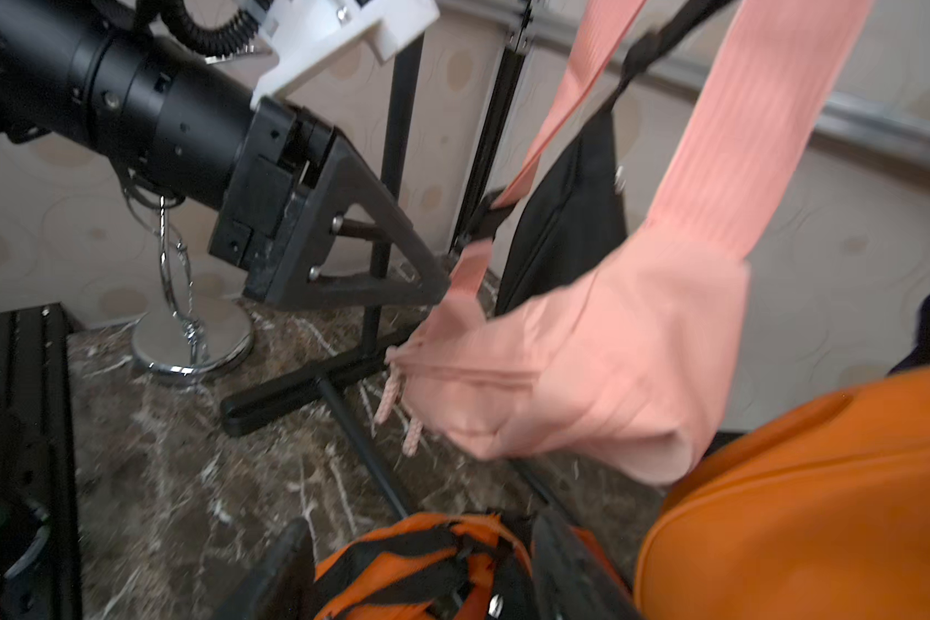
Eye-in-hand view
How far left/right must the TCP travel to sit in line with the bag at (599, 372)? right: 0.081 m
Estimate the distance from the camera to the bag at (599, 372). around 0.173 m
